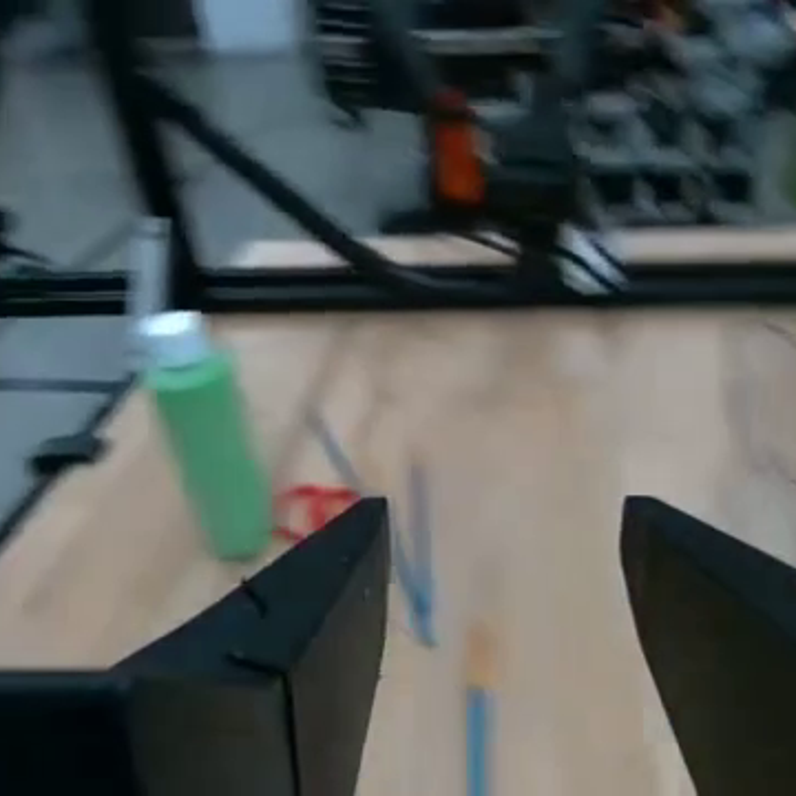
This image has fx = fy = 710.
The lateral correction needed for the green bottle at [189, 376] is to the left.
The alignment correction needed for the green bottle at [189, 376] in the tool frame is 0.146 m to the left and 0.070 m down.
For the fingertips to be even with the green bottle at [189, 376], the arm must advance 0.275 m.
